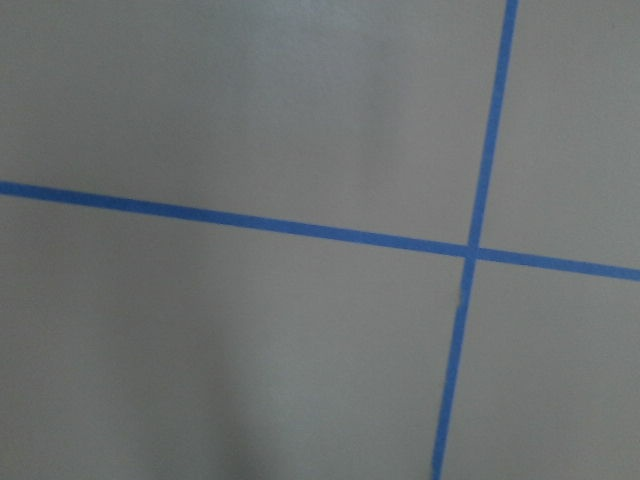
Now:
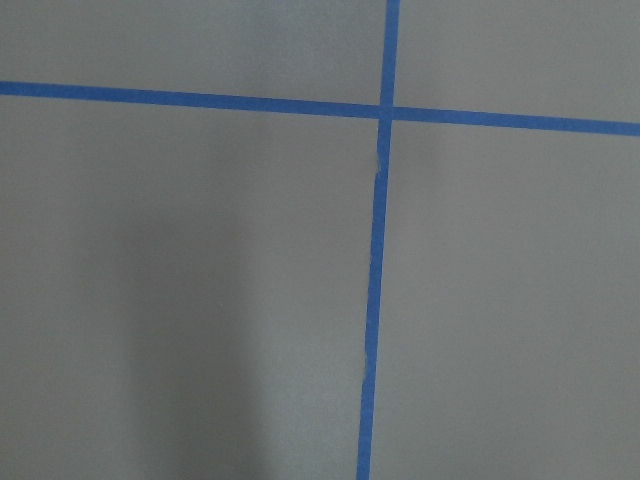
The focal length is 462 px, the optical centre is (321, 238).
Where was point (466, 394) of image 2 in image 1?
out of view
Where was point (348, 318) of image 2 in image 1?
[420, 437]
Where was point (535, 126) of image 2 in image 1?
[598, 273]
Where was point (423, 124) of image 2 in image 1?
[503, 265]
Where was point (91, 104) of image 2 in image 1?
[201, 224]
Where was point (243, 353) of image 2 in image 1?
[322, 465]
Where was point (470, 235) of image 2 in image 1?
[534, 367]
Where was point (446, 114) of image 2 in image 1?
[524, 258]
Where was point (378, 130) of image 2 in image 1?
[464, 267]
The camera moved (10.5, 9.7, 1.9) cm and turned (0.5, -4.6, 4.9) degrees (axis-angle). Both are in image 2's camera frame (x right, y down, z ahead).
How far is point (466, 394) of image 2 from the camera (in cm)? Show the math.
Match in image 1: out of view, so can't triangulate
Depth ≈ 35.7 cm
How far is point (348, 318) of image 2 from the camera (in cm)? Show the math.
Match in image 1: (420, 437)
Lens distortion: small
Without the rotation = (420, 437) rotated by (-0.5, 4.6, -4.9) degrees = (477, 435)
Parallax in x = 477 - 348 = 129 px
Pixels from centre = 477 - 321 = 156 px
Depth = (focal length · move right - pixels from centre · move ahead) / parallax = (462 · 10.5 - 156 · 1.9) / 129 = (4851 - 296.4) / 129 = 4554.6 / 129 = 35.3 cm
